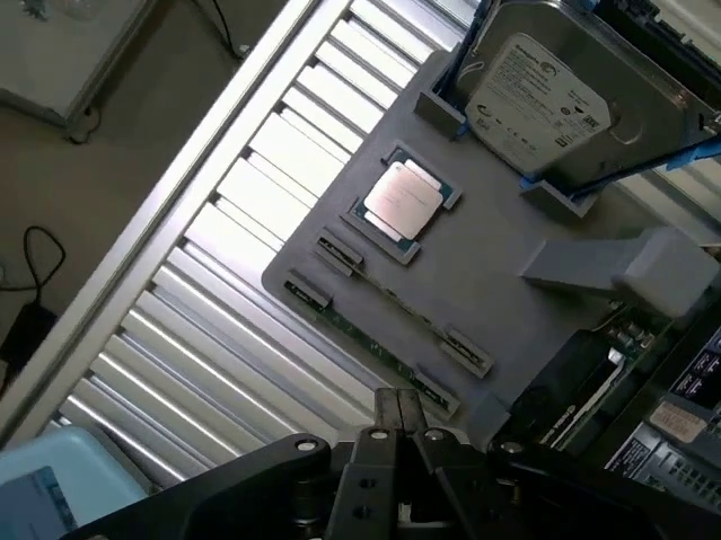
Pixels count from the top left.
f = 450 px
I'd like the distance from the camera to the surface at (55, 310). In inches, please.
It's roughly 48.1in from the lens.
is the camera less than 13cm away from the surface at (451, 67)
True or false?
false
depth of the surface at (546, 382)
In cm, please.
27.0cm.
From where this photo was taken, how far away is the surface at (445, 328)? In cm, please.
Its depth is about 30.7cm.
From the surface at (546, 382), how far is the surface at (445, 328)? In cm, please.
Close to 7.3cm.
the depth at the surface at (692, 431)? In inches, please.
It's 10.3in away.
